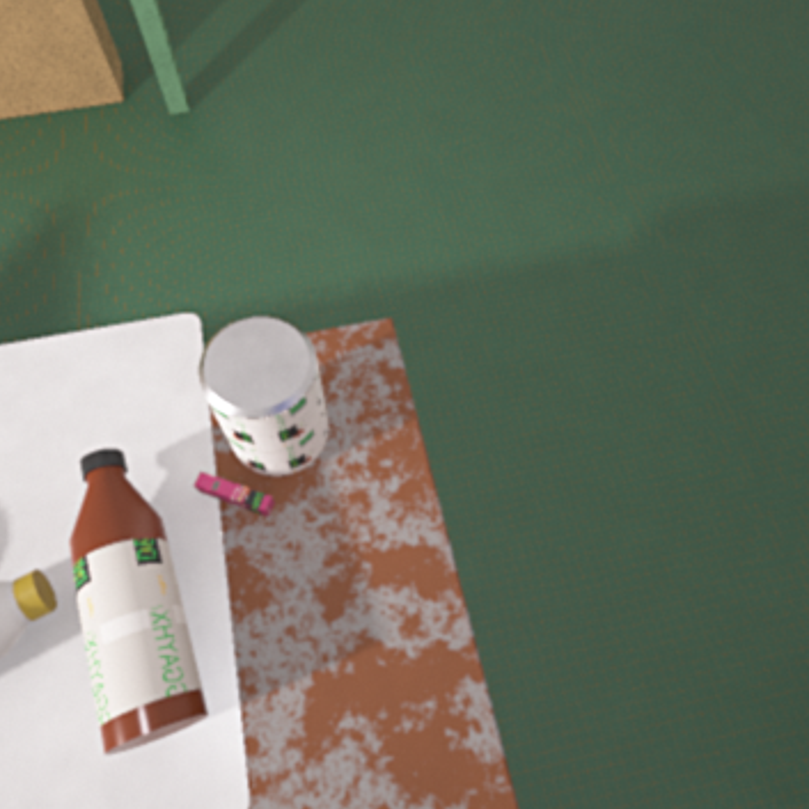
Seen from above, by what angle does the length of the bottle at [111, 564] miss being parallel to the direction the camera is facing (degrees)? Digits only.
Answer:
25
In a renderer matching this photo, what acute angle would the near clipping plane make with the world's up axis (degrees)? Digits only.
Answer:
64
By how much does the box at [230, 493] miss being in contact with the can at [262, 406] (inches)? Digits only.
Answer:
0.7
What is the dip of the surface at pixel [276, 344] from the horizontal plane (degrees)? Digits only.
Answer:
0
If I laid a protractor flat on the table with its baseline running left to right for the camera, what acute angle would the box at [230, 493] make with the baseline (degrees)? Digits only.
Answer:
19
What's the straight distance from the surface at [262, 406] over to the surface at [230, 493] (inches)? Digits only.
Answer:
4.0
